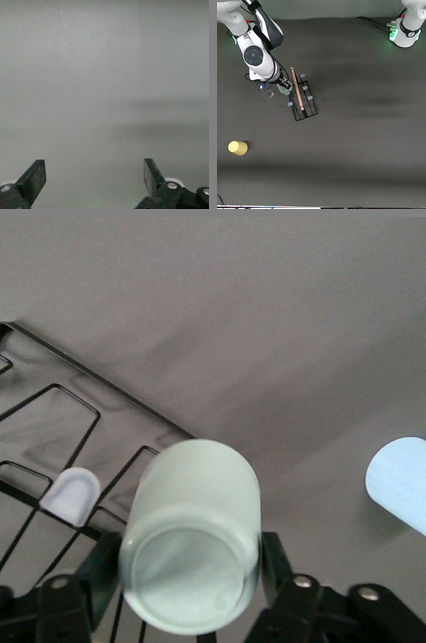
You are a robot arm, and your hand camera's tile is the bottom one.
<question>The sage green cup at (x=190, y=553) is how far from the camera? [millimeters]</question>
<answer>Close to 127 millimeters.</answer>
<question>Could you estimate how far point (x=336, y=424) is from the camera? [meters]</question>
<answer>Roughly 0.319 meters.</answer>
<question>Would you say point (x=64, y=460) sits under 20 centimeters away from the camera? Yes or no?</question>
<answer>no</answer>
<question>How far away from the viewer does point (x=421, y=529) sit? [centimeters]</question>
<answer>That's 28.0 centimeters.</answer>
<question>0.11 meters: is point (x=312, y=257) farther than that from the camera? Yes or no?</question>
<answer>yes</answer>
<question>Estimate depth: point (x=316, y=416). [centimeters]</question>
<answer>Roughly 31.4 centimeters.</answer>
